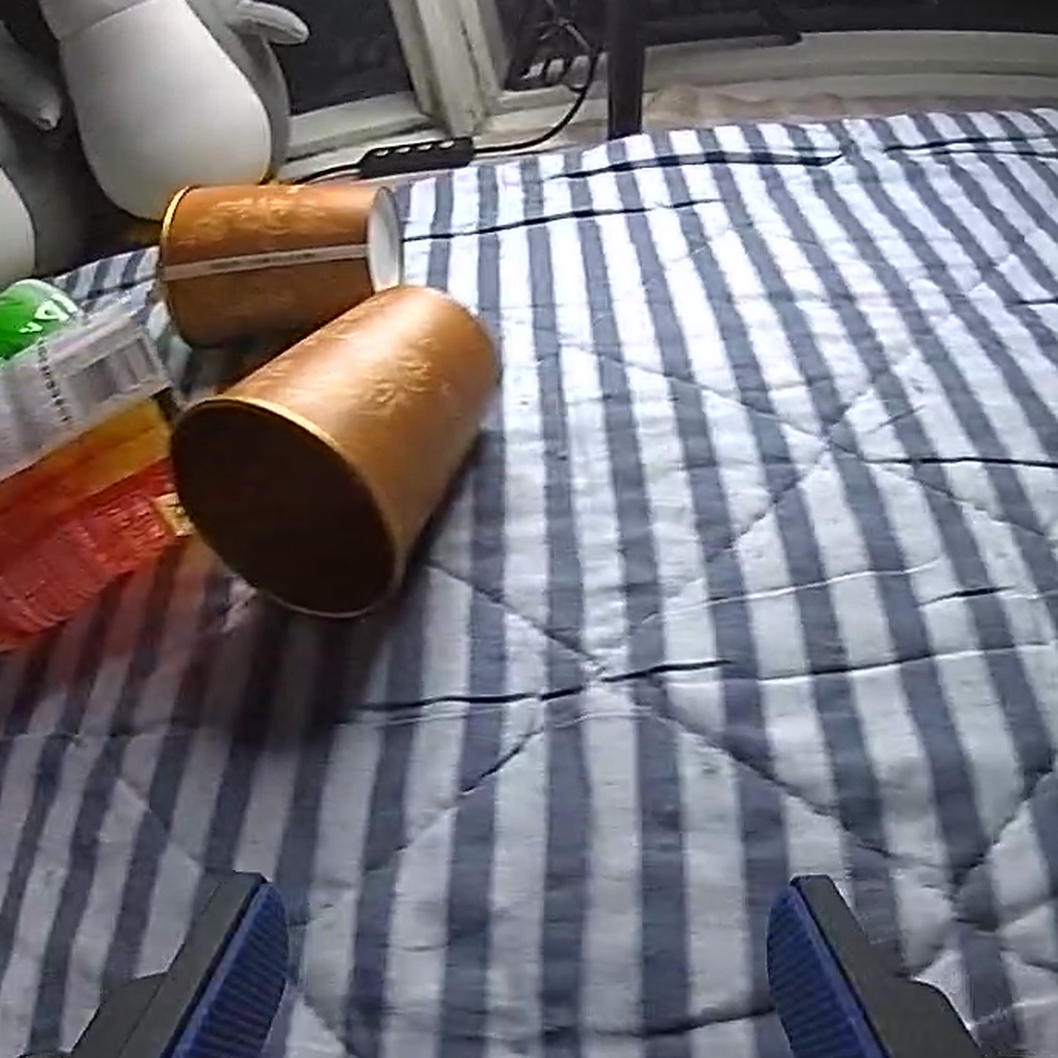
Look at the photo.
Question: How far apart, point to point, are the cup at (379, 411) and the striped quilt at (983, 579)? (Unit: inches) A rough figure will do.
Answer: 6 in.

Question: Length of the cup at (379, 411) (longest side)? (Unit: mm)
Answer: 98 mm.

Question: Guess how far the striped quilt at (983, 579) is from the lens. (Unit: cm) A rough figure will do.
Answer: 23 cm.

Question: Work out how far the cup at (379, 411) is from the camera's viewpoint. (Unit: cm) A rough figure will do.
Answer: 23 cm.

